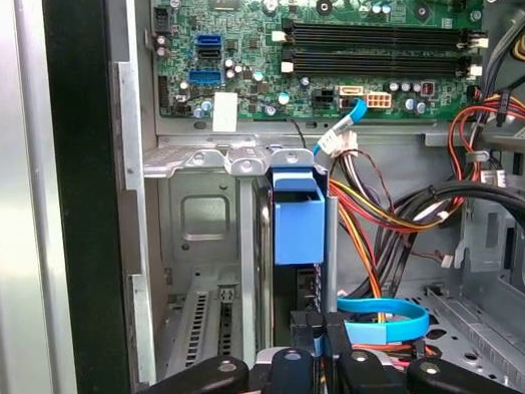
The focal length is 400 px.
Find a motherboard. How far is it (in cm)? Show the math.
Location: (306, 23)
Opposite edges: (153, 25), (480, 25)
Size in the image = 480 - 153 = 327 px
Real size ≈ 24.2 cm
Depth = focal length × real size / size in the image = 400 × 24.2 / 327 = 29.6 cm
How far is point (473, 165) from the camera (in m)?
0.301
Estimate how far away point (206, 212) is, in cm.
31.2
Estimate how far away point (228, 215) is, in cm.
31.4
